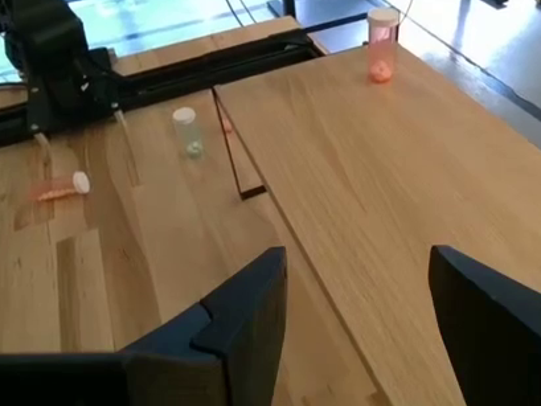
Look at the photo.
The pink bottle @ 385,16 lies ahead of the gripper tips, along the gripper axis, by 29 centimetres.
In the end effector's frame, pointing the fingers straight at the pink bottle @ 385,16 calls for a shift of 4 centimetres right and 7 centimetres up.
